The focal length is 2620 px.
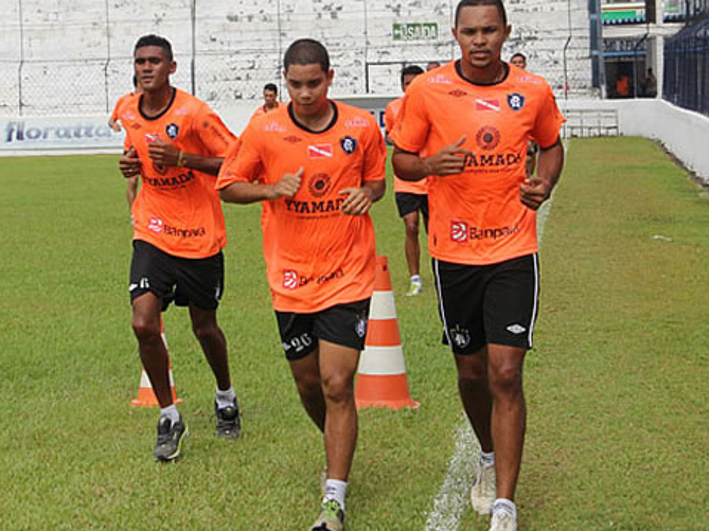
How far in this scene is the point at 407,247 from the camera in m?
24.4

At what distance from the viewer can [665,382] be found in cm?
1636

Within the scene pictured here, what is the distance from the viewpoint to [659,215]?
36.3 metres

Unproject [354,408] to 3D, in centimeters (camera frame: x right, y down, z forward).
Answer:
(0, 63, 1143)

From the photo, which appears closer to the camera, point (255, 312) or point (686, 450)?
point (686, 450)

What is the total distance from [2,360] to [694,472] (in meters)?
7.52

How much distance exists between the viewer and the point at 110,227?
122 feet

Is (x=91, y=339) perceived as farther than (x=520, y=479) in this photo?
Yes

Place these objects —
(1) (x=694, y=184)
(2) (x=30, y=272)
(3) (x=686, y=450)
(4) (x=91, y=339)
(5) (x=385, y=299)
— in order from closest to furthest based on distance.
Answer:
(3) (x=686, y=450) → (5) (x=385, y=299) → (4) (x=91, y=339) → (2) (x=30, y=272) → (1) (x=694, y=184)

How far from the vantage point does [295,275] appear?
37.8ft

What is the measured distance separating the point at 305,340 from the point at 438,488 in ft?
3.24

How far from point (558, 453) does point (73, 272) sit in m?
15.4

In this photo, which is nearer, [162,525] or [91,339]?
[162,525]

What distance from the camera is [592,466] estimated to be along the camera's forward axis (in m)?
12.7

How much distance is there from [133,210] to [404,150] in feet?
10.8

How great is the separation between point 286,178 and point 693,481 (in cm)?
252

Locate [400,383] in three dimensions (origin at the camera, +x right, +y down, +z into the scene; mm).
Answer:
(271, 700, 15480)

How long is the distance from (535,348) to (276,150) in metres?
7.45

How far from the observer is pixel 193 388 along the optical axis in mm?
16717

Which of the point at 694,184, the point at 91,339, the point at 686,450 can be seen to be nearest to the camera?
the point at 686,450

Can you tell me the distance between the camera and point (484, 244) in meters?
11.0

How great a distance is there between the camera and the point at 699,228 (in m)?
33.1

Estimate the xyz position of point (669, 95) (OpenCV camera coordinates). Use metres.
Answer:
(8.87, -4.79, 73.58)
